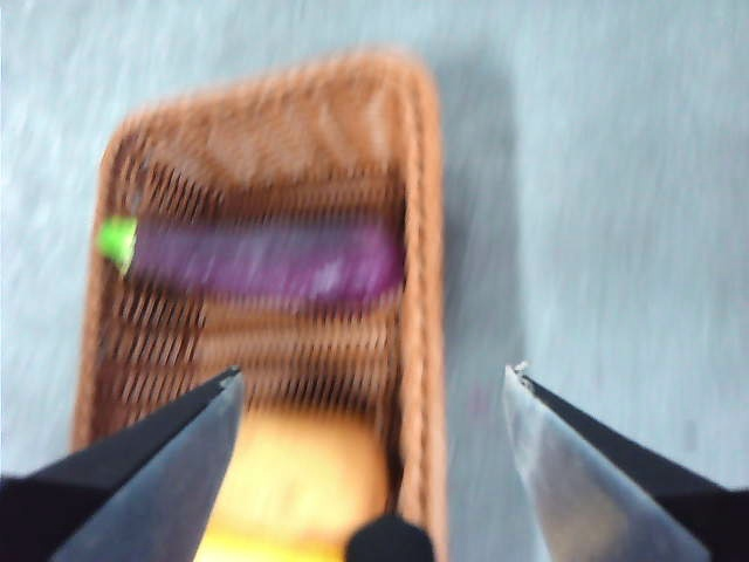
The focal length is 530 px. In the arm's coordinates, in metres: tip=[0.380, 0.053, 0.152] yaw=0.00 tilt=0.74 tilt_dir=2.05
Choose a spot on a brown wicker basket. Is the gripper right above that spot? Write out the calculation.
Brown wicker basket: pixel (331, 139)
Going straight down, the gripper lands at: (489, 404)
Gap right in the picture: about -0.067 m
Gap up in the picture: about 0.131 m
Picture right, in the arm's axes = (cos(yaw), sin(yaw)) = (cos(0.00), sin(0.00)) = (1.000, 0.000)
Picture up, in the arm's axes = (-sin(yaw), cos(yaw)) = (0.000, 1.000)
Move = gap right * picture right + gap up * picture up = -0.067 * (1.000, 0.000) + 0.131 * (0.000, 1.000) = (-0.067, 0.131) m
Target = tip + move = (0.380, 0.053) + (-0.067, 0.131) = (0.313, 0.184) m
Distance to move = sqrt((-0.067)^2 + 0.131^2) = 0.147 m
Lined up (within 0.02 m)? 0.147 >= 0.02, so no
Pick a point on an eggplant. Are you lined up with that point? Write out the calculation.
Eggplant: pixel (313, 264)
Going straight down, the gripper lands at: (489, 404)
Gap right in the picture: about -0.055 m
Gap up in the picture: about 0.054 m
Picture right, in the arm's axes = (cos(yaw), sin(yaw)) = (cos(0.00), sin(0.00)) = (1.000, 0.000)
Picture up, in the arm's axes = (-sin(yaw), cos(yaw)) = (0.000, 1.000)
Move = gap right * picture right + gap up * picture up = -0.055 * (1.000, 0.000) + 0.054 * (0.000, 1.000) = (-0.055, 0.054) m
Target = tip + move = (0.380, 0.053) + (-0.055, 0.054) = (0.325, 0.107) m
Distance to move = sqrt((-0.055)^2 + 0.054^2) = 0.077 m
Lined up (within 0.02 m)? 0.077 >= 0.02, so no
